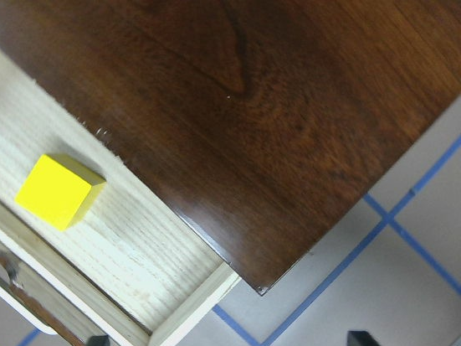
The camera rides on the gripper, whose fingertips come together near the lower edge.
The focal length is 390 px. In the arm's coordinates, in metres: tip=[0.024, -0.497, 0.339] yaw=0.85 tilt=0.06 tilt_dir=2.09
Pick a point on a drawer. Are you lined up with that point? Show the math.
Drawer: at (129, 274)
Going straight down, the gripper lands at: (205, 247)
Gap right in the image: about -0.078 m
Gap up in the image: about -0.026 m
Image right, in the arm's axes = (cos(yaw), sin(yaw)) = (cos(0.85), sin(0.85)) = (0.660, 0.751)
Image up, in the arm's axes = (-sin(yaw), cos(yaw)) = (-0.751, 0.660)
Move = gap right * image right + gap up * image up = -0.078 * (0.660, 0.751) + (-0.026) * (-0.751, 0.660) = (-0.032, -0.076) m
Target = tip + move = (0.024, -0.497) + (-0.032, -0.076) = (-0.008, -0.573) m
Distance to move = sqrt((-0.032)^2 + (-0.076)^2) = 0.082 m
Lined up (within 0.02 m)? 0.082 >= 0.02, so no
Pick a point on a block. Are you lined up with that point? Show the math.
Block: at (60, 188)
Going straight down, the gripper lands at: (205, 247)
Gap right in the image: about -0.125 m
Gap up in the image: about 0.062 m
Image right, in the arm's axes = (cos(yaw), sin(yaw)) = (cos(0.85), sin(0.85)) = (0.660, 0.751)
Image up, in the arm's axes = (-sin(yaw), cos(yaw)) = (-0.751, 0.660)
Move = gap right * image right + gap up * image up = -0.125 * (0.660, 0.751) + 0.062 * (-0.751, 0.660) = (-0.129, -0.053) m
Target = tip + move = (0.024, -0.497) + (-0.129, -0.053) = (-0.105, -0.550) m
Distance to move = sqrt((-0.129)^2 + (-0.053)^2) = 0.139 m
Lined up (within 0.02 m)? 0.139 >= 0.02, so no
